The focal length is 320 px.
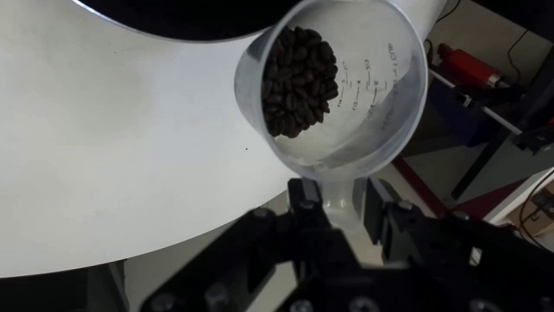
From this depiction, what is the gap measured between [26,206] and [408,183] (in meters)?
2.069

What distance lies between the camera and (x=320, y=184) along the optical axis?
162mm

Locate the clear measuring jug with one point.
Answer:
(348, 117)

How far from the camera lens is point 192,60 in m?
0.343

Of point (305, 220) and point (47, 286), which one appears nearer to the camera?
point (305, 220)

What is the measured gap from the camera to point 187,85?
36.0 centimetres

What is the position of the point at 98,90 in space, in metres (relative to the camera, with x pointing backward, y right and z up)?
(-0.323, -0.183, 0.068)

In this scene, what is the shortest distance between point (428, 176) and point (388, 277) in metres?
2.290

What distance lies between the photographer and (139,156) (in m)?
0.399

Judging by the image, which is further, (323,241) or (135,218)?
(135,218)

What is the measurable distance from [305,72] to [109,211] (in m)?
0.378

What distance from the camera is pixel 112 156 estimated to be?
1.257 feet

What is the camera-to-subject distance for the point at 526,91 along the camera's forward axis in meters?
0.389

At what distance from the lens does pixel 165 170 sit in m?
0.432

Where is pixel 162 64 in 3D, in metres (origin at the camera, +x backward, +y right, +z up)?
(-0.333, -0.121, 0.097)

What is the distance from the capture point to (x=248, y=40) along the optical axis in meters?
0.352

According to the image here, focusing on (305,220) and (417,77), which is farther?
(417,77)

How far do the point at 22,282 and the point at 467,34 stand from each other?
2.024 m
